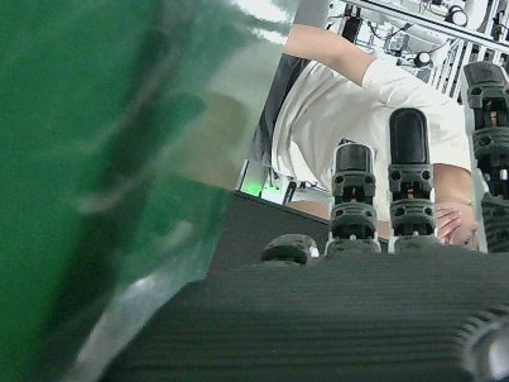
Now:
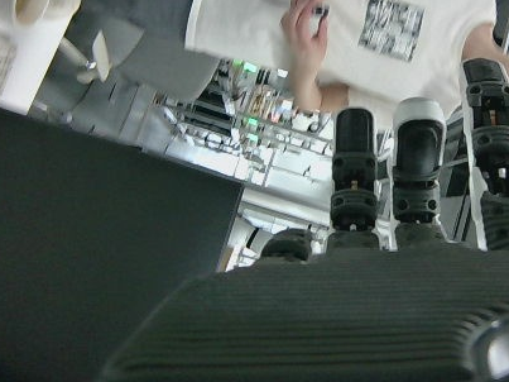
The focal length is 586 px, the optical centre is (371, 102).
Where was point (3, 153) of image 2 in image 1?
[226, 214]
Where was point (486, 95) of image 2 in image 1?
on the gripper
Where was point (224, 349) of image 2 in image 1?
on the gripper
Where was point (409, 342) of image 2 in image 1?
on the gripper
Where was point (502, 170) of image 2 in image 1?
on the gripper
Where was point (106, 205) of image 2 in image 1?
hidden
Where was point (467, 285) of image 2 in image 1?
on the gripper
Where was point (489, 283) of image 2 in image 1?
on the gripper
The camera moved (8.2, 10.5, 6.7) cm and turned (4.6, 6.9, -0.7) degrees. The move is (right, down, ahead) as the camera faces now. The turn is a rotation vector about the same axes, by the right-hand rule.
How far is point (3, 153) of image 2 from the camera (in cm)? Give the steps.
In image 1: (226, 214)
Lens distortion: small
Without the rotation = (226, 214) rotated by (-4.6, -6.9, 0.7) degrees = (143, 267)
Shift in x = 143 − 3 = 140 px
Pixels from centre = 143 − 371 = -228 px
Depth = (focal length × move right − pixels from centre × move ahead) ÷ shift = (586 × 8.2 − (-228) × 6.7) ÷ 140 = (4805.2 − (-1527.6)) ÷ 140 = 6332.8 ÷ 140 = 45.2 cm
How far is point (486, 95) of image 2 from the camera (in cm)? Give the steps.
In image 1: it moves with the camera, so can't triangulate
Depth ≈ 21.9 cm
